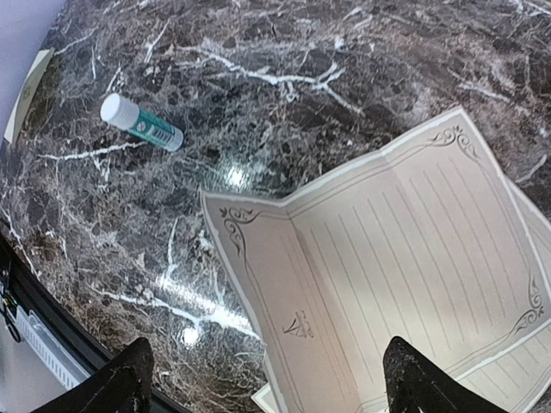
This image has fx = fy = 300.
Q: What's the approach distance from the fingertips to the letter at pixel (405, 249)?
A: 10.2 cm
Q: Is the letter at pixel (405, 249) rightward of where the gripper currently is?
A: yes
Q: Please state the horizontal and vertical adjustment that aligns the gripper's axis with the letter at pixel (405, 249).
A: right: 9.9 cm and down: 2.5 cm
